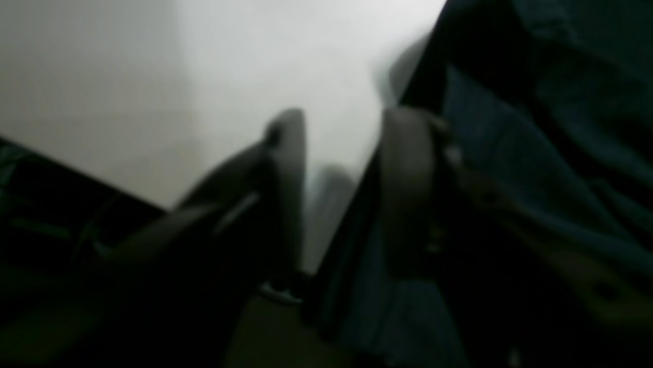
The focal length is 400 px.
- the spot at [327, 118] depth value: 134 millimetres.
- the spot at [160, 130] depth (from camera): 127 millimetres.
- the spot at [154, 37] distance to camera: 126 millimetres.
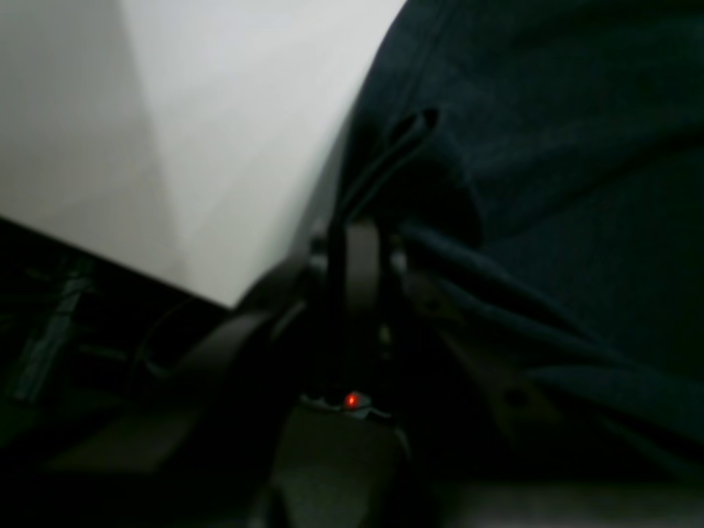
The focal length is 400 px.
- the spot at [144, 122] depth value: 165 millimetres.
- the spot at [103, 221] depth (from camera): 159 millimetres.
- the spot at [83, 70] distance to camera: 165 millimetres.
